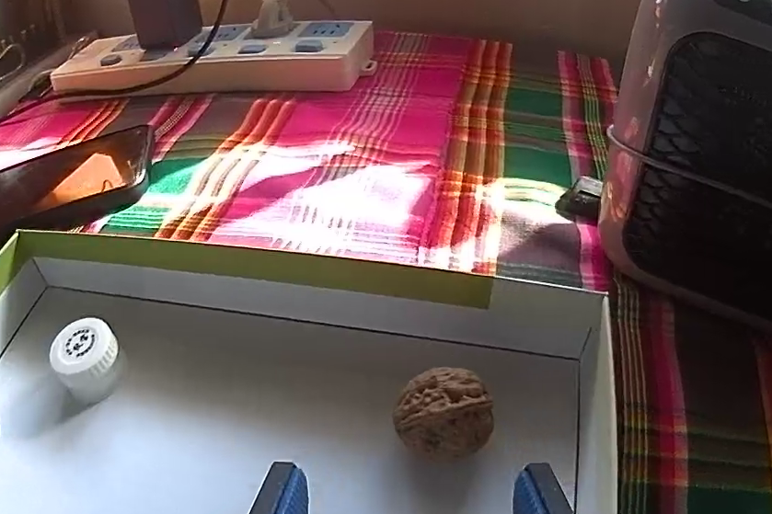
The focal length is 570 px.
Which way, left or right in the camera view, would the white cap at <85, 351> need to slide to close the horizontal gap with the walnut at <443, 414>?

right

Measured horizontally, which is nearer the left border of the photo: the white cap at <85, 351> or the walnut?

the white cap

